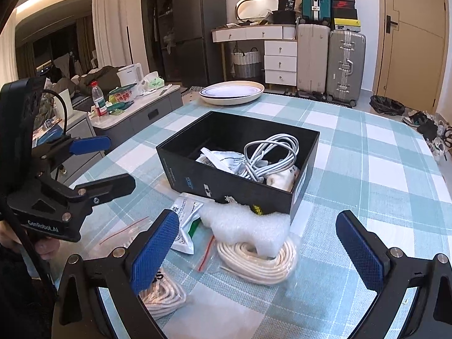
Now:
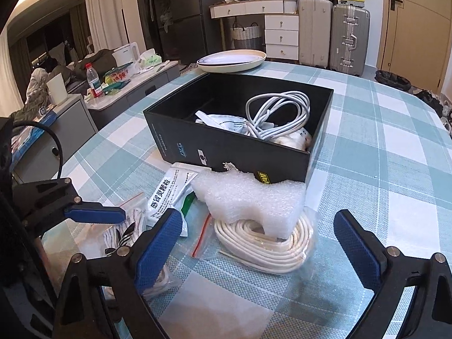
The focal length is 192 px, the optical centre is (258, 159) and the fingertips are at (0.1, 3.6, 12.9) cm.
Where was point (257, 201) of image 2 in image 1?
[251, 228]
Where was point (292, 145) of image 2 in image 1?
[281, 182]
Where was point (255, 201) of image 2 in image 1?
[250, 228]
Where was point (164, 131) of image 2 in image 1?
[174, 166]
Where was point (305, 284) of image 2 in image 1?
[290, 294]
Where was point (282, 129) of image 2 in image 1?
[274, 167]
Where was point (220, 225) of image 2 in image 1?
[222, 246]
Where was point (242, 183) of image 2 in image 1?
[240, 213]
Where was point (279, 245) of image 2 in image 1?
[268, 262]
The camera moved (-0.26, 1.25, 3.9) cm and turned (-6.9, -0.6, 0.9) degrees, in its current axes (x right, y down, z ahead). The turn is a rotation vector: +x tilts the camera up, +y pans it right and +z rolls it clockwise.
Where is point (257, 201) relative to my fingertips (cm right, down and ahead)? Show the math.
Same point in image 1: (251, 228)
Lens distortion: small
Corrected for the turn = (251, 228) rotated by (6.9, 0.6, -0.9) degrees = (254, 203)
Parallax in x = 254 - 257 = -3 px, too small to triangulate
Depth ≈ 13.2 cm
Right of the camera = (x - centre x) * depth / focal length = (257 - 258) * 13.2 / 192 = -0.1 cm
Down from the camera = (y - centre y) * depth / focal length = (201 - 159) * 13.2 / 192 = 2.9 cm
From the fingertips = (right, down, depth) - fingertips = (-0.1, 2.9, 13.2) - (0.1, 3.6, 12.9) = (-0.2, -0.7, 0.3) cm
Between the fingers? yes
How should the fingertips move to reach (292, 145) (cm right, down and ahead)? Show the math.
Same point in image 1: (281, 182)
Lens distortion: too large to triangulate
Depth ≈ 18.4 cm
Right of the camera = (x - centre x) * depth / focal length = (292 - 258) * 18.4 / 192 = 3.3 cm
Down from the camera = (y - centre y) * depth / focal length = (145 - 159) * 18.4 / 192 = -1.3 cm
From the fingertips = (right, down, depth) - fingertips = (3.3, -1.3, 18.4) - (0.1, 3.6, 12.9) = (3.2, -4.9, 5.5) cm
Between the fingers? no
